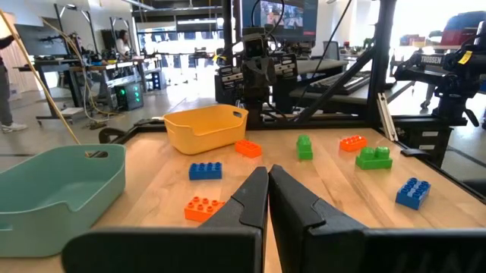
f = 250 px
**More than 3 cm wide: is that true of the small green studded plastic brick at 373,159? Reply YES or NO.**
YES

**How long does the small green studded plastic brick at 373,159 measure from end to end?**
6.5 cm

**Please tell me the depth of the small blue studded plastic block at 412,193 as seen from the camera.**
37.7 cm

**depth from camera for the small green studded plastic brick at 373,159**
50.0 cm

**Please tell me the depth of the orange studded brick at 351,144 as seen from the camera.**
58.6 cm

